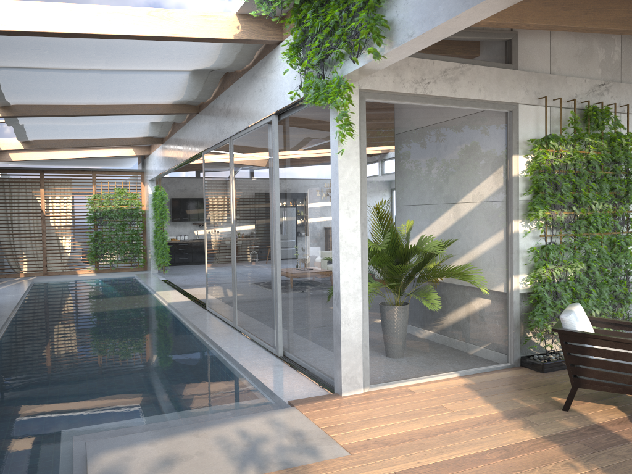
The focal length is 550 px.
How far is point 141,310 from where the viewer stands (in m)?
9.90

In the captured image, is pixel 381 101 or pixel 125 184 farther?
pixel 125 184

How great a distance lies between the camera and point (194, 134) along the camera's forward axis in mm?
9978

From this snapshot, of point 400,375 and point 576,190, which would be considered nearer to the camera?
point 400,375

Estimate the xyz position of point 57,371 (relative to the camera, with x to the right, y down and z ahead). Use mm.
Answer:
(-2834, 1473, 6005)

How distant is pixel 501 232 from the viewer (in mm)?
5471

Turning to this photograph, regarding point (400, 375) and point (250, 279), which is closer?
point (400, 375)

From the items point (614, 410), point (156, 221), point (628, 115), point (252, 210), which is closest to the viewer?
point (614, 410)

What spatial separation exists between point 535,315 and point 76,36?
5.12m

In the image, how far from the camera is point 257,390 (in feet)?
17.1

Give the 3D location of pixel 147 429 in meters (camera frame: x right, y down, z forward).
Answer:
(-1.32, 1.51, 4.28)

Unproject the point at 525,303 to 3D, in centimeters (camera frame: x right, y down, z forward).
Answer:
(218, 69, 569)

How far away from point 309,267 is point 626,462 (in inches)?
123

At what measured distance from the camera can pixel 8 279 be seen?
1527cm

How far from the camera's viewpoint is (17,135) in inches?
441

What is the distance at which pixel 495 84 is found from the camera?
5319 millimetres

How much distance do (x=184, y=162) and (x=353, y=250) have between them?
7233mm

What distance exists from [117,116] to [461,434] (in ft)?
28.0

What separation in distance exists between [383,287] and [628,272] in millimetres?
3015

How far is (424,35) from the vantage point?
3.52 metres

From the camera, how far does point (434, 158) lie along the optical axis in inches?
202

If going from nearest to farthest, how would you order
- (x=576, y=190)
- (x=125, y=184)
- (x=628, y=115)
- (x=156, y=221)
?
(x=576, y=190) → (x=628, y=115) → (x=156, y=221) → (x=125, y=184)

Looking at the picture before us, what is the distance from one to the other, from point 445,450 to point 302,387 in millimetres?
1764
